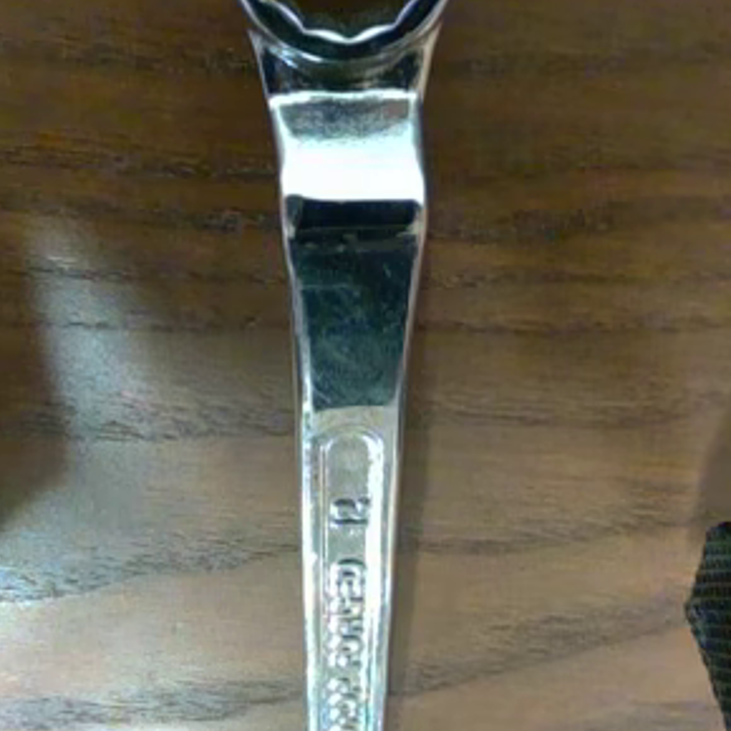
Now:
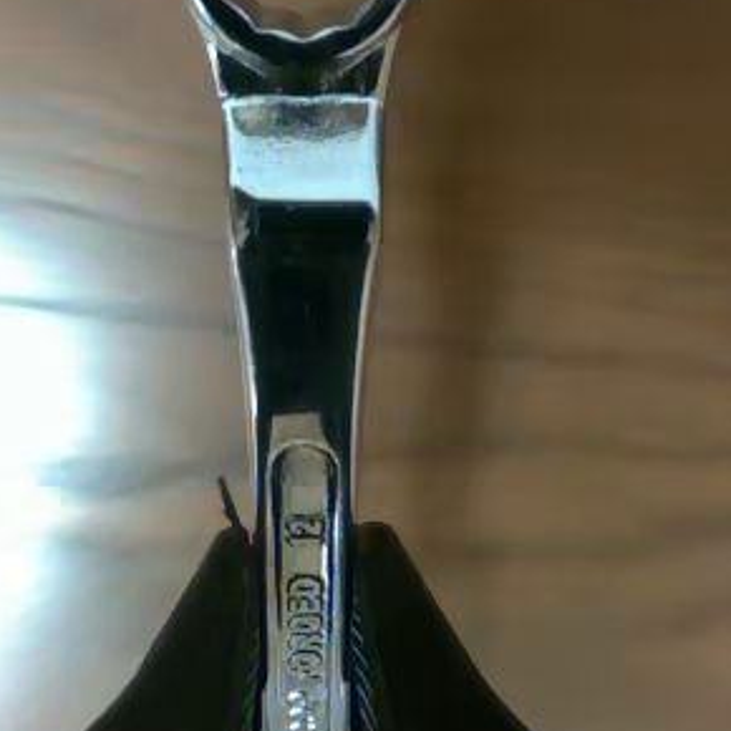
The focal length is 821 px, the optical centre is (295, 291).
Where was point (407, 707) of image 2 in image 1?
on the gripper
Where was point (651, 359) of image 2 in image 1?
[435, 419]
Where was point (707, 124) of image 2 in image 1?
[448, 53]
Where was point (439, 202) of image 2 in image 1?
[40, 224]
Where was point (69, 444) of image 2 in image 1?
out of view
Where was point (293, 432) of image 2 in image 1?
moved
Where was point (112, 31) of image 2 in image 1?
out of view
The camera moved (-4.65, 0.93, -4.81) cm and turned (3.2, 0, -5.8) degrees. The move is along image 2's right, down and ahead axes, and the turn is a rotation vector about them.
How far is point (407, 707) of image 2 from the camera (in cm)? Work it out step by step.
Same point in image 1: it moves with the camera, so can't triangulate
Estimated depth ≈ 5.9 cm
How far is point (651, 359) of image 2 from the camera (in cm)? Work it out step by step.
Same point in image 1: (435, 419)
Lens distortion: small
Corrected for the turn = (435, 419) rotated by (-3.2, 0, 5.8) degrees = (420, 480)
Disparity in x = 420 − 651 = -231 px
Pixels from centre = 420 − 295 = 125 px
Depth = (focal length × move right − pixels from centre × move ahead) / disparity = (821 × (-4.65) − 125 × (-4.81)) / (-231) = (-3817.65 − (-601.25)) / (-231) = -3216.4 / (-231) = 13.9 cm
